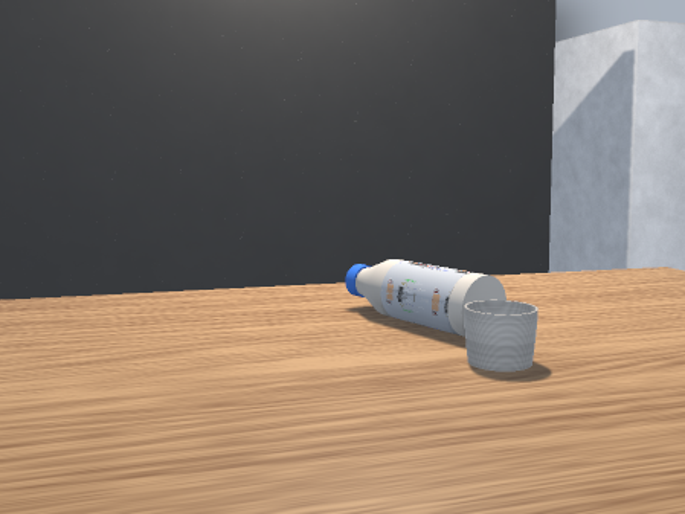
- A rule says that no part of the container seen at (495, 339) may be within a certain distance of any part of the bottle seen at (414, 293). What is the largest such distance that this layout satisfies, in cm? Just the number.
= 2.5
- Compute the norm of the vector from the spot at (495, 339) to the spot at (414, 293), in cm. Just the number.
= 12.0
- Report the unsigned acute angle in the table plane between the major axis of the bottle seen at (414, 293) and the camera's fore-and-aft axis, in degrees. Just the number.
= 36
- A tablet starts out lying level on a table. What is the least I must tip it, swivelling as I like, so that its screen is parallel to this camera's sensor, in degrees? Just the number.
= 82
